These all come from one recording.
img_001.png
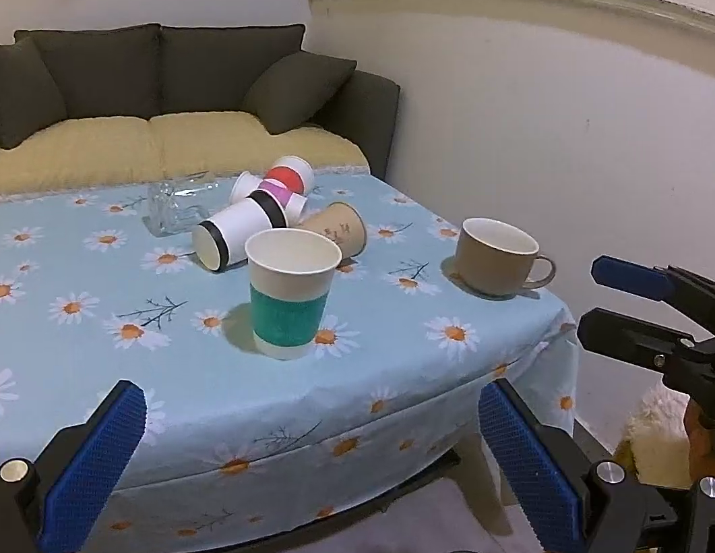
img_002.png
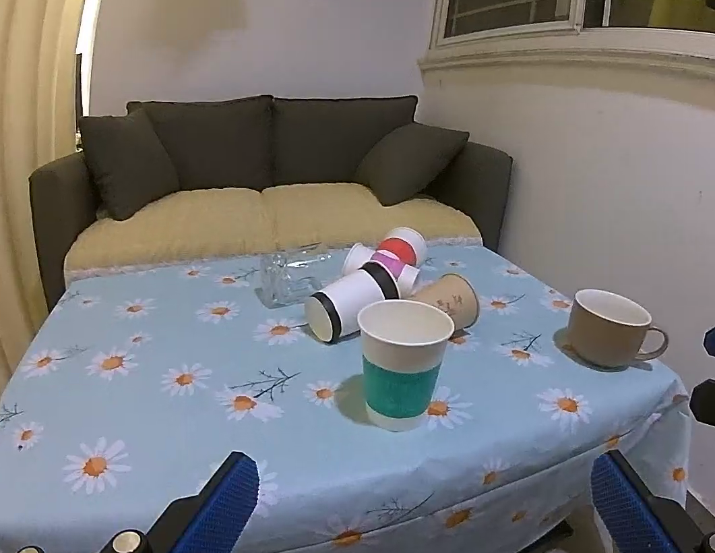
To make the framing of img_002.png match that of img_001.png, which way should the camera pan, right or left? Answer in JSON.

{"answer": "right"}

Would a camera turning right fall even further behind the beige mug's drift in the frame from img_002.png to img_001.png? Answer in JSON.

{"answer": "yes"}

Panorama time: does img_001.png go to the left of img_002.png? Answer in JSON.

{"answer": "no"}

